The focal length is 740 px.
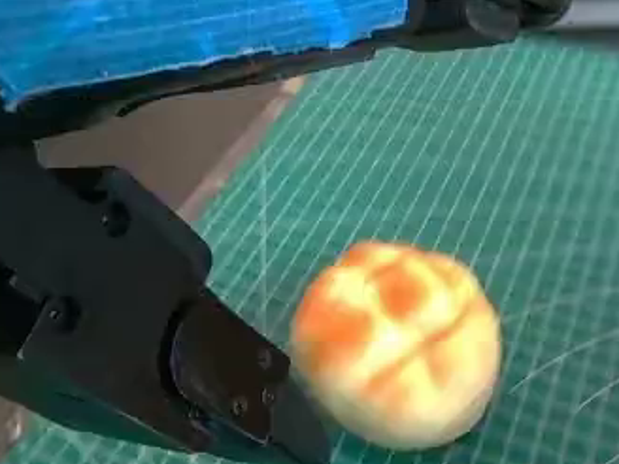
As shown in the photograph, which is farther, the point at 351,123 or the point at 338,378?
the point at 351,123

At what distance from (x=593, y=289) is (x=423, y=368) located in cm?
10.1

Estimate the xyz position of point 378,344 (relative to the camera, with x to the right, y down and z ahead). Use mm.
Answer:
(24, 38, 254)

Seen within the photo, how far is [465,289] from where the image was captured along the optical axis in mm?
267

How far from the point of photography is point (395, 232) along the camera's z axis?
34.2 centimetres

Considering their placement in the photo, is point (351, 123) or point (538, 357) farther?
point (351, 123)

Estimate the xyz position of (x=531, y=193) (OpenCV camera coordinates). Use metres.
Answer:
(0.107, -0.018, 0.346)

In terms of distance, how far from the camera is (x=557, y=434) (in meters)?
0.268

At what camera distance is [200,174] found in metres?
0.386

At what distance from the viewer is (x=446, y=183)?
35.8 cm

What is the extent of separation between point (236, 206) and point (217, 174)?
0.026 metres

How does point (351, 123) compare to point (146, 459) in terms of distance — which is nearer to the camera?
point (146, 459)

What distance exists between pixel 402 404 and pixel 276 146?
183 millimetres

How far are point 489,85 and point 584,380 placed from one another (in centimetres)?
18.6

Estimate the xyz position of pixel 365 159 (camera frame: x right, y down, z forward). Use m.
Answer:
(0.029, -0.037, 0.378)

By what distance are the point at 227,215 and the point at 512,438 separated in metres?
0.169

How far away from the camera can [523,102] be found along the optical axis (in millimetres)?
389

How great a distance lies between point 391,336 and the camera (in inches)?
10.01

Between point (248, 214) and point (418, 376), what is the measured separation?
0.143 meters

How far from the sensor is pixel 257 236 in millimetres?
354

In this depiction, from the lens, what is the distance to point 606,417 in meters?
0.268
